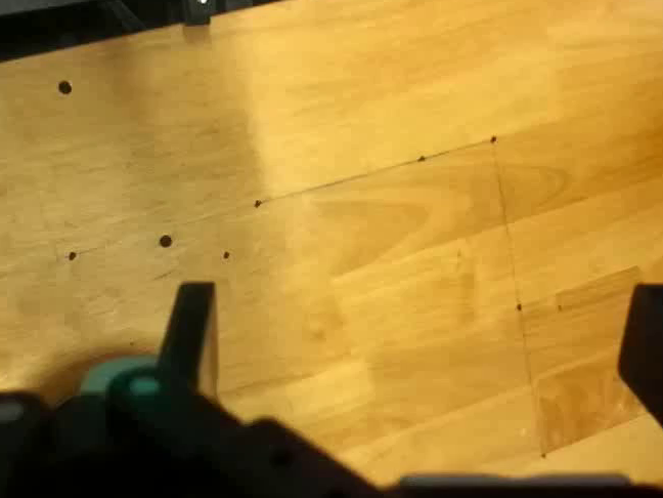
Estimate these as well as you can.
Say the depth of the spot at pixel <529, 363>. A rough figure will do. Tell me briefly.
About 0.70 m.
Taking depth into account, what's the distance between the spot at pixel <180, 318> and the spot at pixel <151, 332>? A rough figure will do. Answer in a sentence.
I get 0.47 m.
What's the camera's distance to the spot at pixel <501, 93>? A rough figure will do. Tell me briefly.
About 0.66 m from the camera.
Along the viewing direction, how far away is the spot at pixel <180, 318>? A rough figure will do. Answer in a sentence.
The spot at pixel <180, 318> sits about 0.14 m away.
